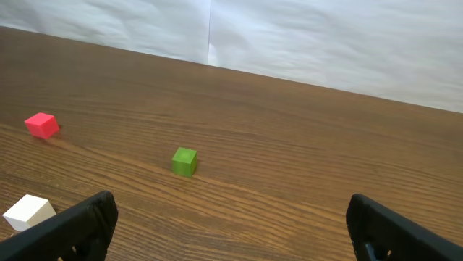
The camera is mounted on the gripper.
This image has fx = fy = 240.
(1) does the green cube at pixel (184,161) fall within 0.1 meters of gripper tips
(a) Yes
(b) No
Solution: b
(2) Give the two-axis move, ignoring depth, that centers the gripper on the white cube at pixel (29,212).
(a) 0.200 meters to the left; 0.104 meters up
(b) 0.200 meters to the left; 0.104 meters down
(c) 0.200 meters to the right; 0.104 meters up
(d) 0.200 meters to the right; 0.104 meters down
Solution: b
(3) If the gripper were to line up with the pink-red cube at pixel (41,125), would it shift left or right?
(a) right
(b) left
Solution: b
(4) Along the tool's pointing axis, how far past the tip is the white cube at pixel (29,212)?
(a) 0.063 meters
(b) 0.090 meters
Solution: b
(5) Tell me the along-axis distance from the gripper's tips to the pink-red cube at pixel (41,125).
(a) 1.664 meters
(b) 0.233 meters
(c) 0.864 meters
(d) 0.449 meters
Solution: b
